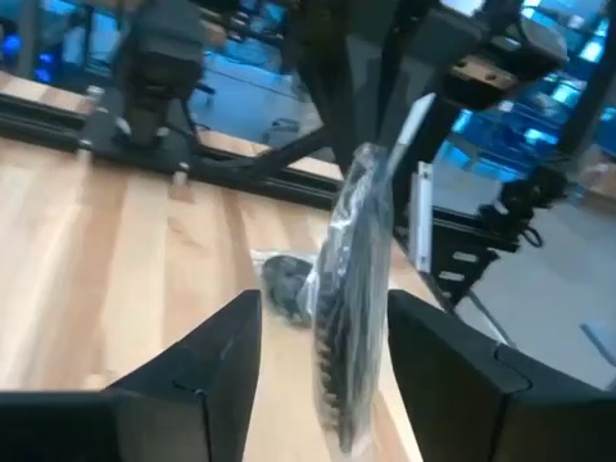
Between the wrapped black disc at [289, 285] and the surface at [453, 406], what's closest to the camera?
The surface at [453, 406], I think.

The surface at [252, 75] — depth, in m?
Its depth is about 3.83 m.

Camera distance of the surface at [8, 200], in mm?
It's about 357 mm away.

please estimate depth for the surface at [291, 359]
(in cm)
About 33 cm from the camera.

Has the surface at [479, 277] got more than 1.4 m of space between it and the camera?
no

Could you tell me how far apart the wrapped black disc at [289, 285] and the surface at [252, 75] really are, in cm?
I get 378 cm.

